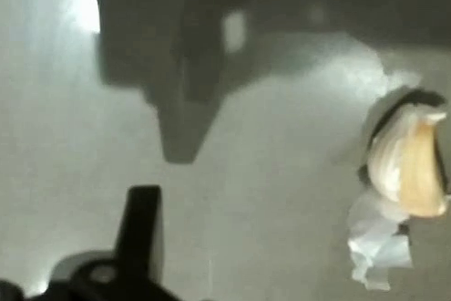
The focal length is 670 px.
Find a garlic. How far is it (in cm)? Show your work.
Location: (405, 174)
Endpoints: (403, 105), (413, 215)
Span in the image = sqrt((413 - 403)^2 + (215 - 105)^2) = 110 px
True span: about 2.9 cm
Depth = focal length * true span / span in the image = 670 * 2.9 / 110 = 17.7 cm
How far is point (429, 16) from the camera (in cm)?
15.9
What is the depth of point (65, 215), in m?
0.193
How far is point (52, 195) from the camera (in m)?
0.189
